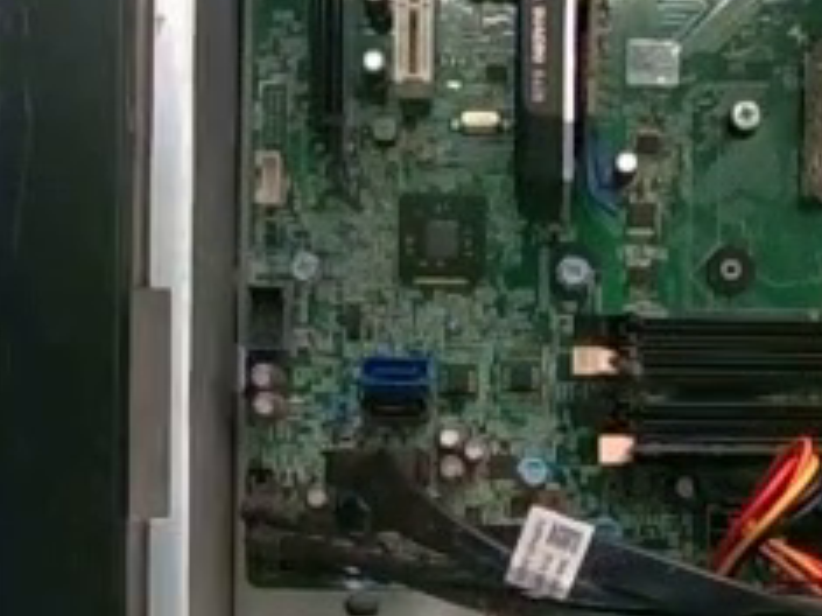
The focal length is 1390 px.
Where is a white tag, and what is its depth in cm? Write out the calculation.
Location: (554, 544)
Opposite edges: (536, 594), (563, 514)
Size in the image = sqrt((563 - 536)**2 + (594 - 514)**2) = 84 px
Real size ~ 1.7 cm
Distance = focal length * real size / size in the image = 1390 * 1.7 / 84 = 28.1 cm
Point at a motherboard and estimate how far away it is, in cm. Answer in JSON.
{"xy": [676, 96], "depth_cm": 34.3}
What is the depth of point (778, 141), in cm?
34.3
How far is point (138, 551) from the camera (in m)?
0.190
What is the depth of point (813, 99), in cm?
34.1
